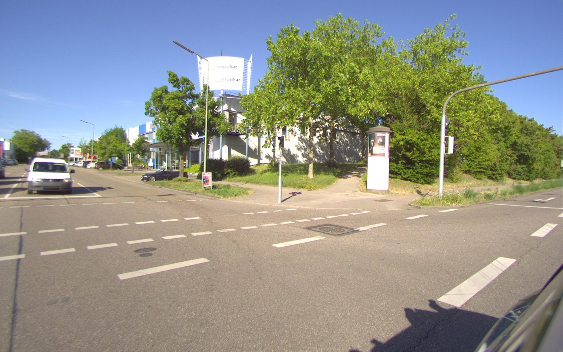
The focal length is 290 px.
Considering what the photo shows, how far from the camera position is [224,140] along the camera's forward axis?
38.9m

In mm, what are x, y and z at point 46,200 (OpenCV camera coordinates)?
(-9666, 1120, 12188)

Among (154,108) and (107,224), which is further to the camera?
(154,108)

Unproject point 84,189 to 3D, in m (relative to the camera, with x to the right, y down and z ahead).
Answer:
(-11.85, 1.00, 17.85)

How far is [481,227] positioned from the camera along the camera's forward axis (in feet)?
27.1

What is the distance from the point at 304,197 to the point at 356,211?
4452mm

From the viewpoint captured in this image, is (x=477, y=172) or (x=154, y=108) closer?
(x=154, y=108)

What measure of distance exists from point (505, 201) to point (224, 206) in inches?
630

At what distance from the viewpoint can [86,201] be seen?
12522 millimetres

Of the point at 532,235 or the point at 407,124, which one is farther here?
the point at 407,124

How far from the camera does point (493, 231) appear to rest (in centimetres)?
771

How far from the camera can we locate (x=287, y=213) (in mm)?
10699

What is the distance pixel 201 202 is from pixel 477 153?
3464 centimetres

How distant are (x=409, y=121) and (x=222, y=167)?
1811 centimetres

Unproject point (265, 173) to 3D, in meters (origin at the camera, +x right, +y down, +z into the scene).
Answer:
(-1.27, 0.06, 30.42)

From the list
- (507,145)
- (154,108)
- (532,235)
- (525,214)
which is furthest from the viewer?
(507,145)

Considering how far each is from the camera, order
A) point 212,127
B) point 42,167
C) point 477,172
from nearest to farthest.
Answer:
point 42,167, point 212,127, point 477,172

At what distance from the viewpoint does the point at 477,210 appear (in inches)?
470

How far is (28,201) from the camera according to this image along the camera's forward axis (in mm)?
11783

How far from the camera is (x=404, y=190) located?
1935 centimetres

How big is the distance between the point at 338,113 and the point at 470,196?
11731 mm

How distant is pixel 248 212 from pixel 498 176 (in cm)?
3812

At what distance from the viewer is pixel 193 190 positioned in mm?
18672
